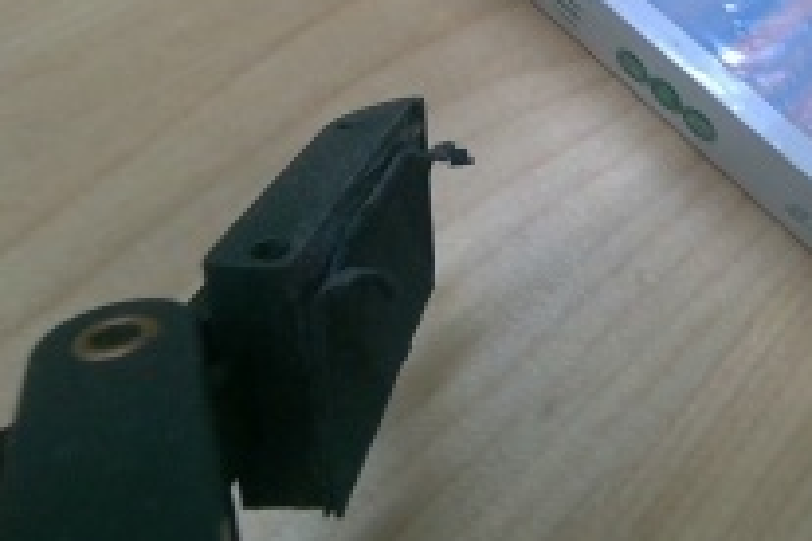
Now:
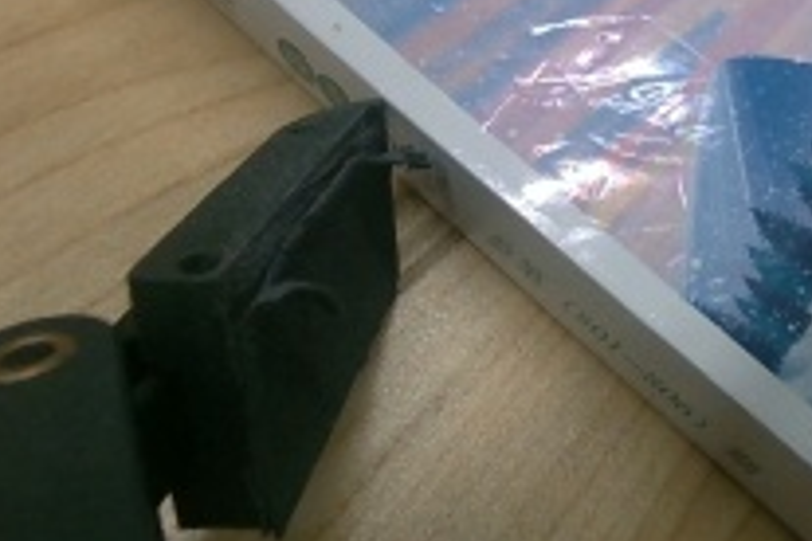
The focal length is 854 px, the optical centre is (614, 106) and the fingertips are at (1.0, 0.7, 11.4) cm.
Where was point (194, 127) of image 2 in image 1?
[549, 114]
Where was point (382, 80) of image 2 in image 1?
[712, 84]
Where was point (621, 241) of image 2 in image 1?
out of view
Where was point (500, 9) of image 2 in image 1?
[792, 28]
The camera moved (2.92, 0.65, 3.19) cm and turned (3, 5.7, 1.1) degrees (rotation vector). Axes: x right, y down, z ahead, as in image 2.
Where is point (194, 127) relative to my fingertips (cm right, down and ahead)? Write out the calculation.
Same point in image 1: (549, 114)
Lens distortion: small
Corrected for the turn = (549, 114) rotated by (-3, -5.7, -1.1) degrees = (463, 161)
Disparity in x = 463 − 194 = 269 px
Pixels from centre = 463 − 614 = -151 px
Depth = (focal length × move right − pixels from centre × move ahead) / disparity = (854 × 2.92 − (-151) × 3.19) / 269 = (2493.68 − (-481.69)) / 269 = 2975.37 / 269 = 11.1 cm
Right of the camera = (x − centre x) × depth / focal length = (194 − 614) × 11.1 / 854 = -5.5 cm
Down from the camera = (y − centre y) × depth / focal length = (127 − 106) × 11.1 / 854 = 0.3 cm
From the fingertips = (right, down, depth) − fingertips = (-5.5, 0.3, 11.1) − (1.0, 0.7, 11.4) = (-6.5, -0.4, -0.3) cm
Between the fingers? no
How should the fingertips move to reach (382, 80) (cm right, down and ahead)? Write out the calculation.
Same point in image 1: (712, 84)
Lens distortion: small
Corrected for the turn = (712, 84) rotated by (-3, -5.7, -1.1) degrees = (627, 128)
Disparity in x = 627 − 382 = 245 px
Pixels from centre = 627 − 614 = 13 px
Depth = (focal length × move right − pixels from centre × move ahead) / disparity = (854 × 2.92 − 13 × 3.19) / 245 = (2493.68 − 41.47) / 245 = 2452.21 / 245 = 10.0 cm
Right of the camera = (x − centre x) × depth / focal length = (382 − 614) × 10.0 / 854 = -2.7 cm
Down from the camera = (y − centre y) × depth / focal length = (80 − 106) × 10.0 / 854 = -0.3 cm
From the fingertips = (right, down, depth) − fingertips = (-2.7, -0.3, 10.0) − (1.0, 0.7, 11.4) = (-3.7, -1.0, -1.4) cm
Between the fingers? maybe
